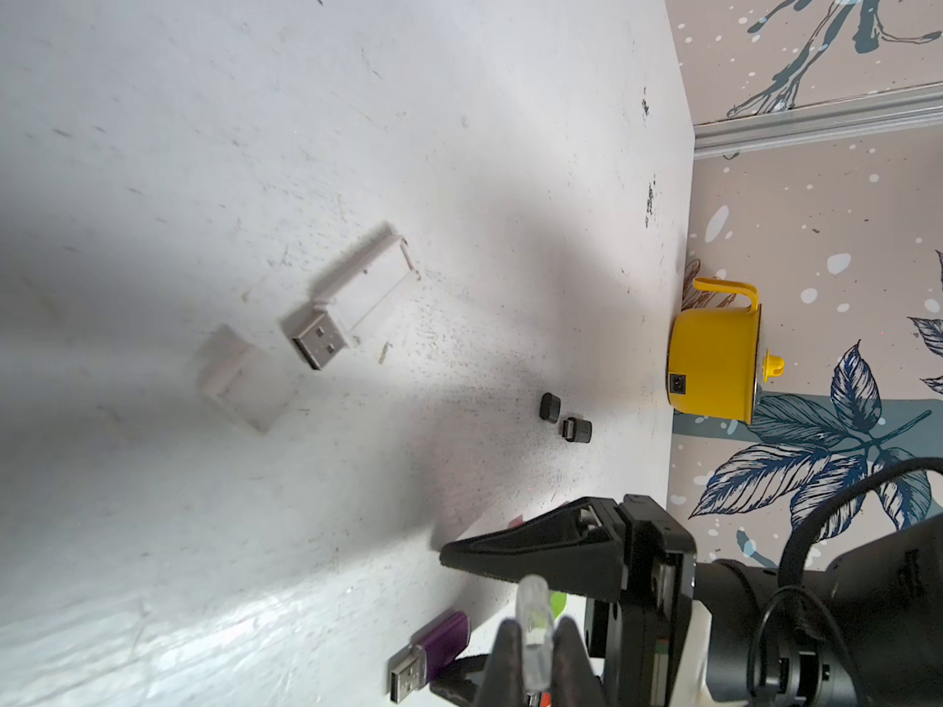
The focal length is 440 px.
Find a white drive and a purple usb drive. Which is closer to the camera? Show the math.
White drive: pixel (351, 300), depth ≈ 14.0 cm
Purple usb drive: pixel (436, 645), depth ≈ 19.6 cm
Depths: 14.0 < 19.6
Closer: white drive
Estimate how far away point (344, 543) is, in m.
0.15
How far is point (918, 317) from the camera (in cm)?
65.5
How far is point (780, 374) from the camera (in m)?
0.67
